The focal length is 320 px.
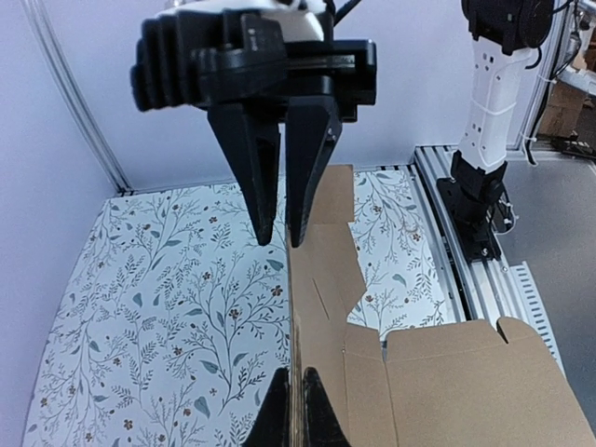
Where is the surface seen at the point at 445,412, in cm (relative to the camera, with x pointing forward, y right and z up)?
(31.9, 19.0, -24.5)

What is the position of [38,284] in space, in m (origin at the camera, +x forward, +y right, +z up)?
(0.454, -0.483, -0.125)

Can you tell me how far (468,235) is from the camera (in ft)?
1.621

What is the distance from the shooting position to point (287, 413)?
69mm

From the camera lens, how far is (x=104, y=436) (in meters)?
0.337

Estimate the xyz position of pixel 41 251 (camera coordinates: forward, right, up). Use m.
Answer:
(0.472, -0.486, -0.065)

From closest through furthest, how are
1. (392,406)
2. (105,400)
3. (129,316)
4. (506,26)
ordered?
(506,26) → (392,406) → (105,400) → (129,316)

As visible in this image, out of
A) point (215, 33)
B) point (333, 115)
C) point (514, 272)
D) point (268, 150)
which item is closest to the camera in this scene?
point (215, 33)

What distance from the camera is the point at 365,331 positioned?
1.376 ft

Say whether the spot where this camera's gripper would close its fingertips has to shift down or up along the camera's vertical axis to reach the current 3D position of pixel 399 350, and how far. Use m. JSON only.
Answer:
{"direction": "down", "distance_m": 0.127}

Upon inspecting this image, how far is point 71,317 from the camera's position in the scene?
481 millimetres

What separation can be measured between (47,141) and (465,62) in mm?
856

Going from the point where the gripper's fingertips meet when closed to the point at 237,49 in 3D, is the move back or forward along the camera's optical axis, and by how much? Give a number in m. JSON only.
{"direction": "back", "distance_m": 0.026}

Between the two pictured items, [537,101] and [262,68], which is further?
[537,101]

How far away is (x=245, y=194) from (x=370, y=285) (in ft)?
1.178

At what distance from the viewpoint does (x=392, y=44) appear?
507mm

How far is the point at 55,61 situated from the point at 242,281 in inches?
23.49

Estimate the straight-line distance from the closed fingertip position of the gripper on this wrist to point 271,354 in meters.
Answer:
0.353

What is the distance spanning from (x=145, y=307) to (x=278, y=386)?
0.489 metres

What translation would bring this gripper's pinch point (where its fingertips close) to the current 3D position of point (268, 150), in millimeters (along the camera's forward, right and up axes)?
(84, -15, 91)

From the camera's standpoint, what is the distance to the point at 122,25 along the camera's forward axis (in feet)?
1.519

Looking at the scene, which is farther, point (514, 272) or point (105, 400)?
point (514, 272)

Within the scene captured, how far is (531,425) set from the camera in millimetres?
271

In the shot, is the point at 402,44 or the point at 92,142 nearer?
the point at 402,44

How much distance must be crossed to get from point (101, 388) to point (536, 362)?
25.95 inches

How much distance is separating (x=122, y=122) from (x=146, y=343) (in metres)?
0.479

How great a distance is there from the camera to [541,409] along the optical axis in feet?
0.929
